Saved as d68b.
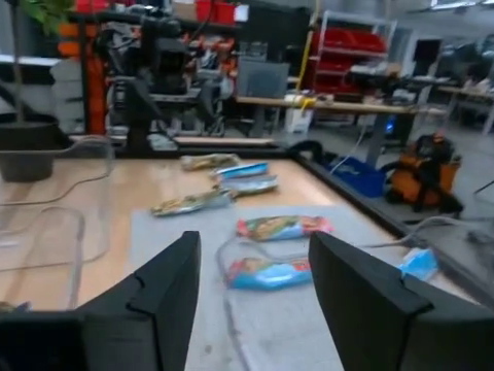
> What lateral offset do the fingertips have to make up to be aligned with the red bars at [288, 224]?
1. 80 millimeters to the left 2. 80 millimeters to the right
2
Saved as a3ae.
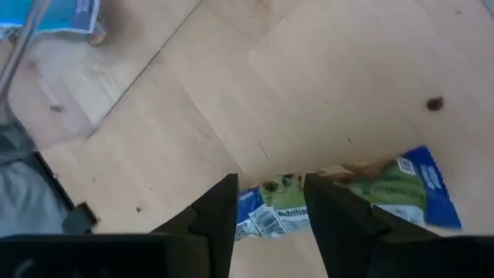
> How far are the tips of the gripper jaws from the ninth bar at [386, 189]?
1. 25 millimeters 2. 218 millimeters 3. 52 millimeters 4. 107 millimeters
3
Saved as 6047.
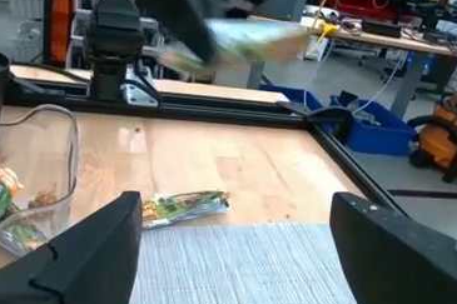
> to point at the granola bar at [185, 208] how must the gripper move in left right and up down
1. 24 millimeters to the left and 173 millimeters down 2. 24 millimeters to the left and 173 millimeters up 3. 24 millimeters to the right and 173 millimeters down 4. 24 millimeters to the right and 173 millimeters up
1
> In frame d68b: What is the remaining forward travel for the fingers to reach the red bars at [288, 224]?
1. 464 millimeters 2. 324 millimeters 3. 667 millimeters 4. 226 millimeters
2
